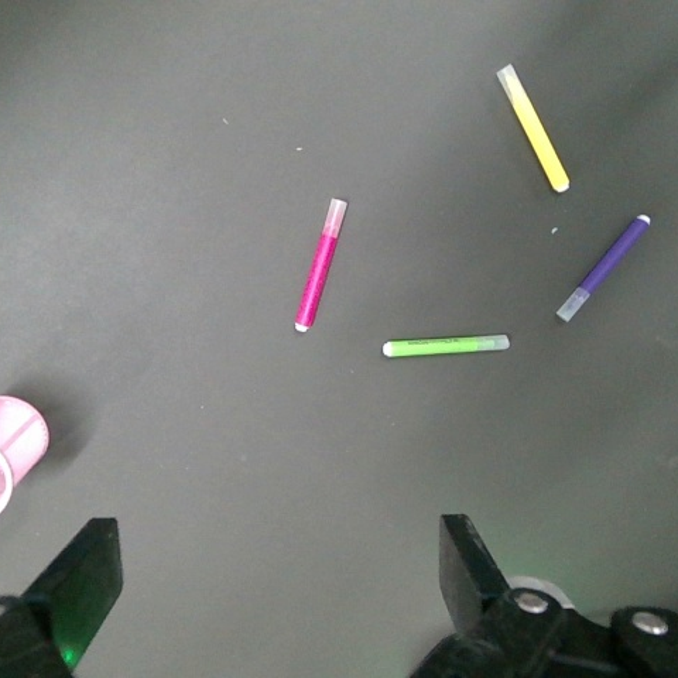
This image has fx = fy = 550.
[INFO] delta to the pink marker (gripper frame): 2.0 cm right, 12.4 cm up and 38.4 cm forward.
